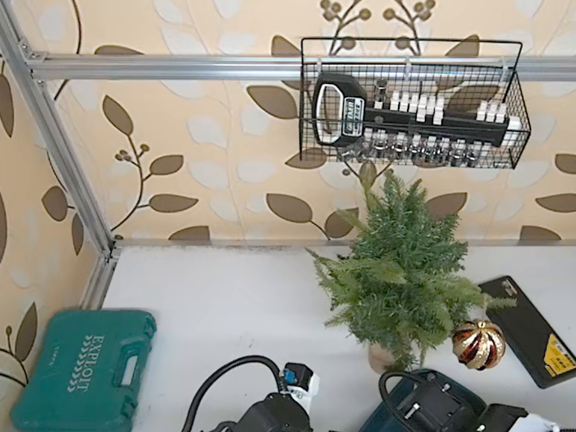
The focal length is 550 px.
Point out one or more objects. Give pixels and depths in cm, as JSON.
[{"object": "black socket tool set", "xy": [348, 112], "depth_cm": 86.0}]
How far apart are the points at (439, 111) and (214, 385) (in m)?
0.53
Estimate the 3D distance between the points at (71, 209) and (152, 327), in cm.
32.6
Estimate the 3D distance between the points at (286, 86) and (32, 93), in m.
0.44
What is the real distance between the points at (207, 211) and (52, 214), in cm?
30.6
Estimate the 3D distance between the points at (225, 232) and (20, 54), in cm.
50.5
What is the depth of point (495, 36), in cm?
91.3
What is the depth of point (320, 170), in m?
1.12
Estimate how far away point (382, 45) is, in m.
0.93
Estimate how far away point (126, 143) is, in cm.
107.5
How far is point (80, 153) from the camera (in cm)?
109.4
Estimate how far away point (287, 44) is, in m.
0.93
